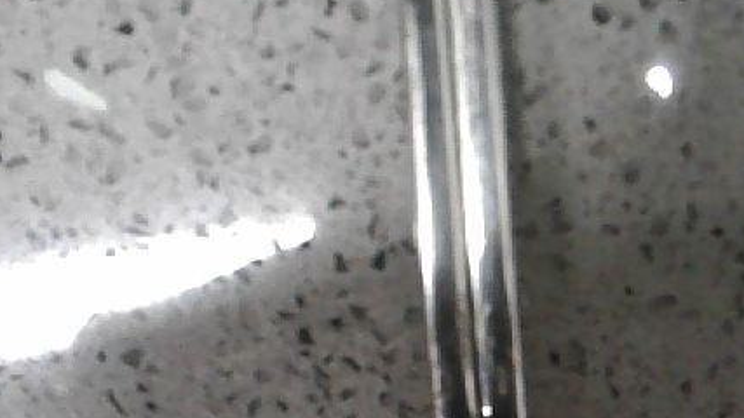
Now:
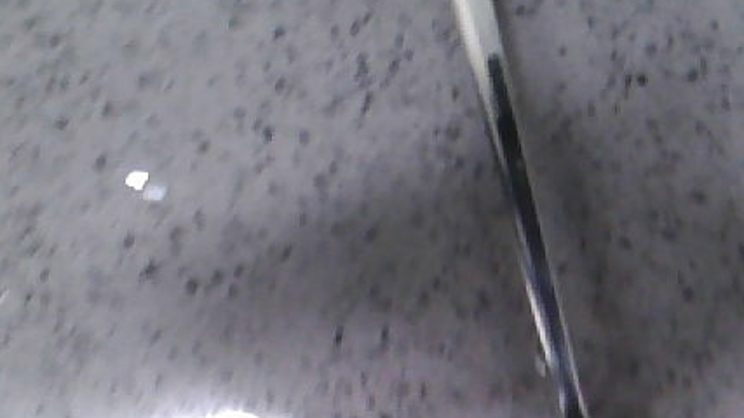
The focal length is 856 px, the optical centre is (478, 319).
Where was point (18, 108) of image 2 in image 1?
out of view
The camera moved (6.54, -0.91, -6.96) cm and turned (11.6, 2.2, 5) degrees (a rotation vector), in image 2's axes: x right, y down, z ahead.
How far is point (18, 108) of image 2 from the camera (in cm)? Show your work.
Match in image 1: out of view, so can't triangulate
Estimated depth ≈ 16.5 cm
